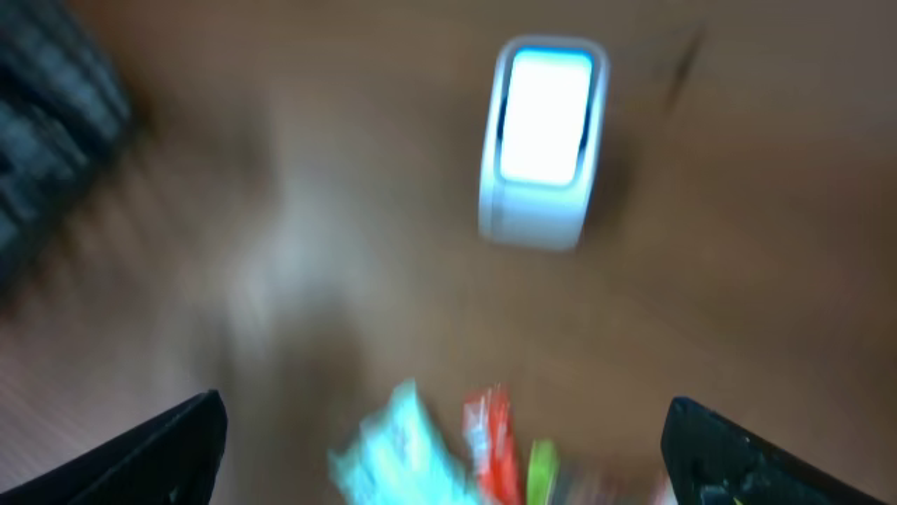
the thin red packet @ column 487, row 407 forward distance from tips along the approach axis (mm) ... 188
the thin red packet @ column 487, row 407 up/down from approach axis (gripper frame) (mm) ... 175 down
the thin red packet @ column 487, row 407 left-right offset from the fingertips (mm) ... 31 right
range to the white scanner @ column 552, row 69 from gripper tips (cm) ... 32.8
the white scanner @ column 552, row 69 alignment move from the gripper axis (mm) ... 83 right, 53 up
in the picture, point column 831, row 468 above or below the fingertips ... below
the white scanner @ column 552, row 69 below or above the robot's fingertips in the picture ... above
